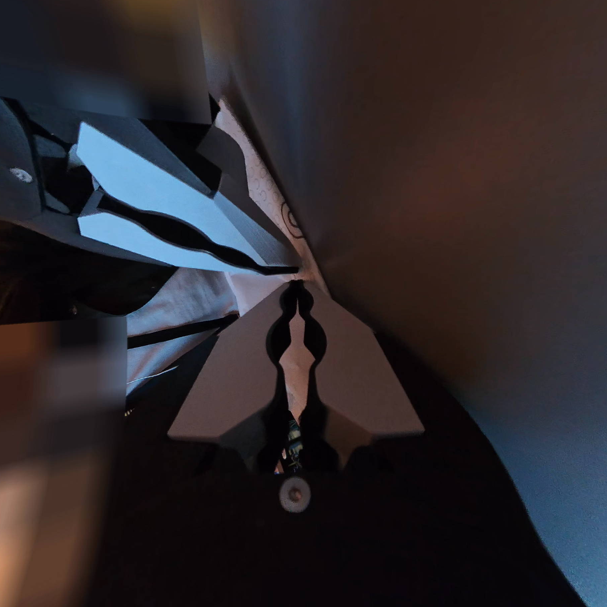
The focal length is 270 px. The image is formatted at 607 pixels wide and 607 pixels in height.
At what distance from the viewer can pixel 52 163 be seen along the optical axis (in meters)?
0.10

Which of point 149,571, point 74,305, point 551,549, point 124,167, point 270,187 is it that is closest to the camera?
point 149,571

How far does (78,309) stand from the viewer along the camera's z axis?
32.8 centimetres

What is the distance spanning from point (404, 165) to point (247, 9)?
0.12 metres

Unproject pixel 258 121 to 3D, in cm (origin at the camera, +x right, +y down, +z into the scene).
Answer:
(-2.5, -10.3, 15.4)

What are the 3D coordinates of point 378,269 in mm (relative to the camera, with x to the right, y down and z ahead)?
(26, -12, 95)

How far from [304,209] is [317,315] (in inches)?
2.36

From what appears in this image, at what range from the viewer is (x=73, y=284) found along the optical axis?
330mm

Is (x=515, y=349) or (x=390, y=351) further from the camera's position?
(x=390, y=351)

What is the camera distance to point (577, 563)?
0.198 ft

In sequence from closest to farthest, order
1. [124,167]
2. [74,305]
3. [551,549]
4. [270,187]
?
[551,549], [124,167], [270,187], [74,305]

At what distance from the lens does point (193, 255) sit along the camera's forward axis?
0.13 meters

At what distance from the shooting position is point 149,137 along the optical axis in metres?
0.08

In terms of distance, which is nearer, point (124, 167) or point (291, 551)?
point (291, 551)

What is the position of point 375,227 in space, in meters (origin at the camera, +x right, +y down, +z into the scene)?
(0.024, -0.025, 0.088)

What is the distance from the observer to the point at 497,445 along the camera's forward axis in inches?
2.79

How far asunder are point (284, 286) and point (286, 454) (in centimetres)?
100.2

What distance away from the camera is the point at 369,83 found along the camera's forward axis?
0.235 ft

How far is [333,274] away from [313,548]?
0.335ft

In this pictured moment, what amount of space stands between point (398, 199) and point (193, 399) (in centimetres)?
7.9

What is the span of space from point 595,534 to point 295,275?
0.14 metres

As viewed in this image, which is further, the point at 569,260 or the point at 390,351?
the point at 390,351

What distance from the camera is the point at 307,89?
9.9 cm
